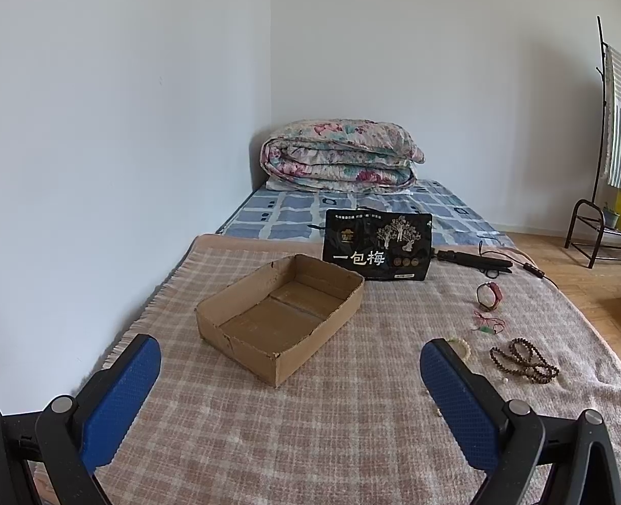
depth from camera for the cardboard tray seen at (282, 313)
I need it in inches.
Close to 21.8 inches.

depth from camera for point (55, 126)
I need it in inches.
Close to 11.2 inches.

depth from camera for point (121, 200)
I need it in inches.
Close to 18.5 inches.

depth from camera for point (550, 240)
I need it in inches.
Close to 72.4 inches.

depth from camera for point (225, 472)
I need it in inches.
Close to 10.9 inches.

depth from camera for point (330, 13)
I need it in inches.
Close to 57.1 inches.

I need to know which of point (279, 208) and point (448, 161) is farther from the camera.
Point (448, 161) lies farther out.

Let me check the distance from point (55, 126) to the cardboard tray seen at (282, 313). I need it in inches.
Just about 18.8 inches.

